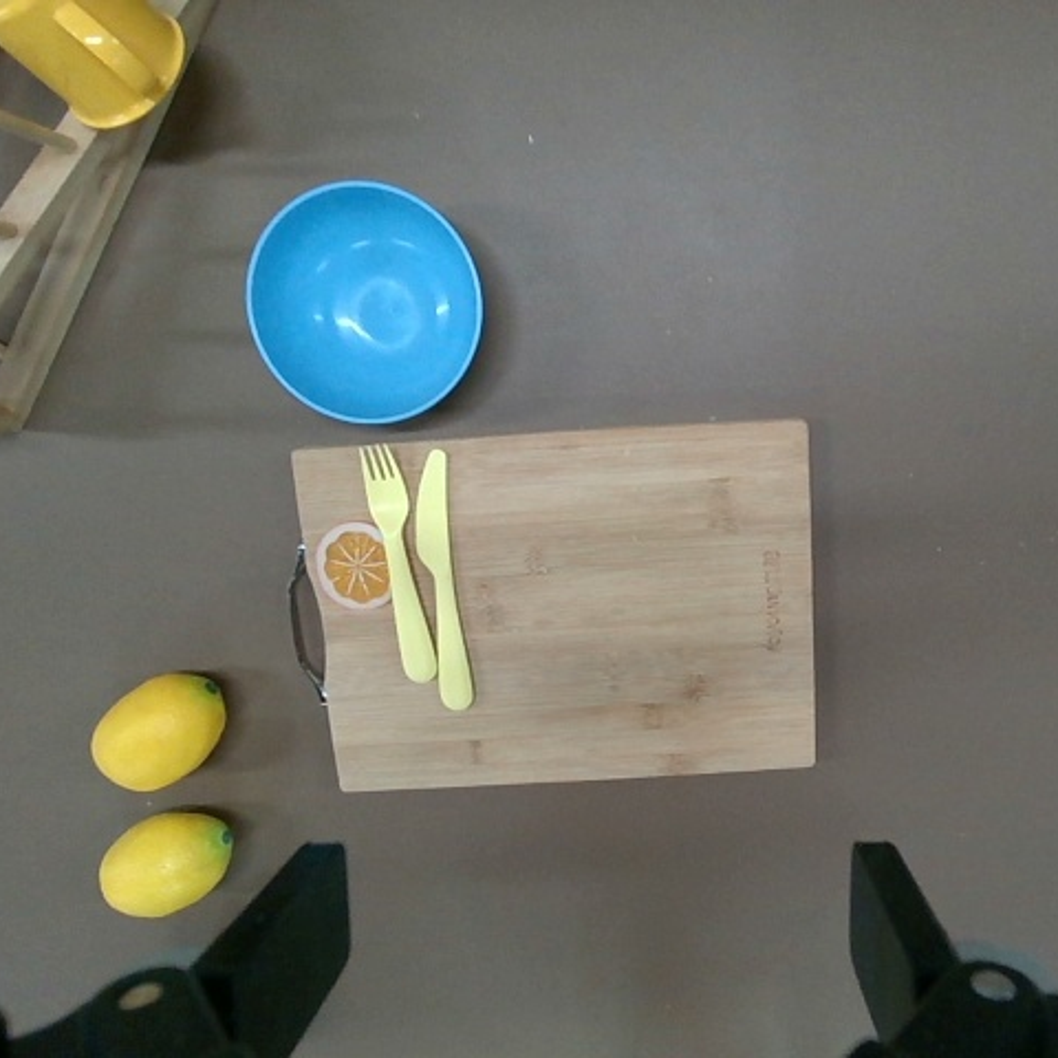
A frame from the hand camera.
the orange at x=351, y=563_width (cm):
5
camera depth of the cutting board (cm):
56
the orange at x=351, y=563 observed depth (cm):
55
